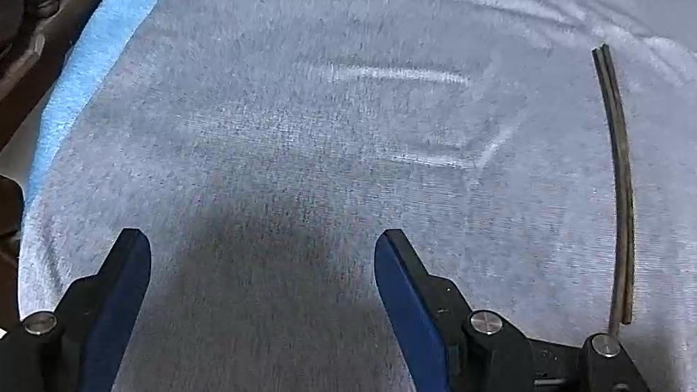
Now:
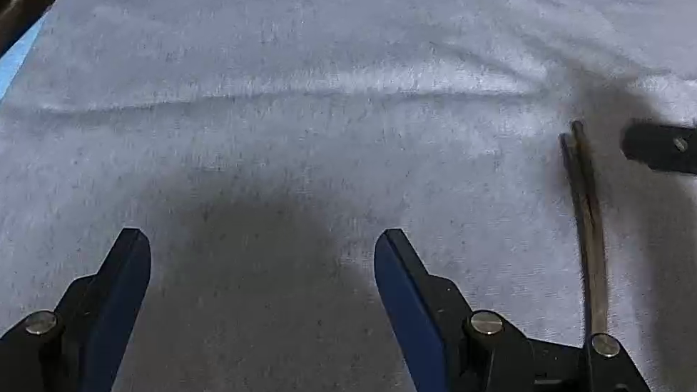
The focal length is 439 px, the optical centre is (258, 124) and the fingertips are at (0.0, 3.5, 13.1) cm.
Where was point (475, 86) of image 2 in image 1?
[536, 12]
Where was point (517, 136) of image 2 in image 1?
[563, 43]
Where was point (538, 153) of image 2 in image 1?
[576, 55]
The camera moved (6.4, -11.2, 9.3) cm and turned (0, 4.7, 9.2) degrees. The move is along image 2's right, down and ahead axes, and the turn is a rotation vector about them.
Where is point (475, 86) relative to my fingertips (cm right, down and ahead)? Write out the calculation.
Match in image 1: (536, 12)
Lens distortion: too large to triangulate
Estimated depth: about 24.9 cm
Right of the camera: about 13.5 cm
Down from the camera: about -2.4 cm
Offset = (right, down, depth) - fingertips = (13.5, -2.4, 24.9) - (0.0, 3.5, 13.1) = (13.5, -5.9, 11.8) cm
Would closing now pinch that exact spot? no
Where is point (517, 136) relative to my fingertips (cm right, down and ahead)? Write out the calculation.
Match in image 1: (563, 43)
Lens distortion: too large to triangulate
Estimated depth: about 22.2 cm
Right of the camera: about 15.0 cm
Down from the camera: about 0.7 cm
Offset = (right, down, depth) - fingertips = (15.0, 0.7, 22.2) - (0.0, 3.5, 13.1) = (15.0, -2.8, 9.1) cm
Would closing now pinch that exact spot? no
